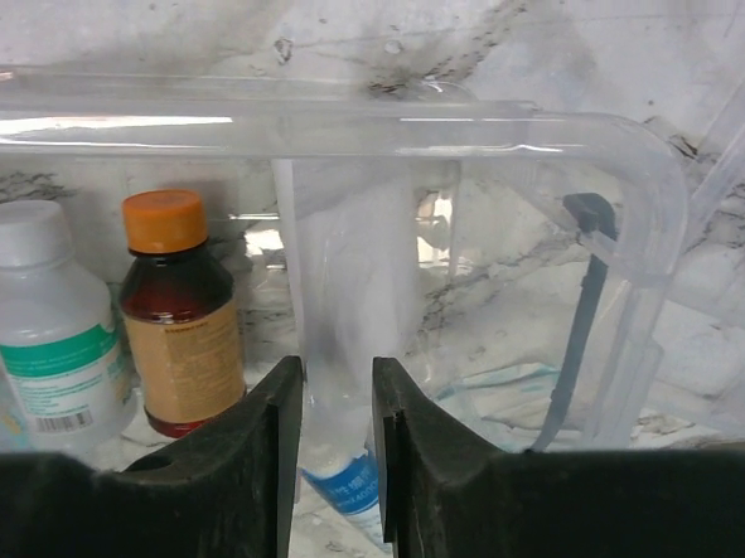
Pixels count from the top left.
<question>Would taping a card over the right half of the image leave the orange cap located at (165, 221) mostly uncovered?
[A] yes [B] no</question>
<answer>[A]</answer>
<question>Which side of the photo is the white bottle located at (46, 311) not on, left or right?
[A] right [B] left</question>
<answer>[A]</answer>
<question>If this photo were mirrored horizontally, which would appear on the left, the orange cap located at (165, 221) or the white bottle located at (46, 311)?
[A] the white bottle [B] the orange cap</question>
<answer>[B]</answer>
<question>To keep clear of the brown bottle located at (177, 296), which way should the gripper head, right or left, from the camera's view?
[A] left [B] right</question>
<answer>[B]</answer>
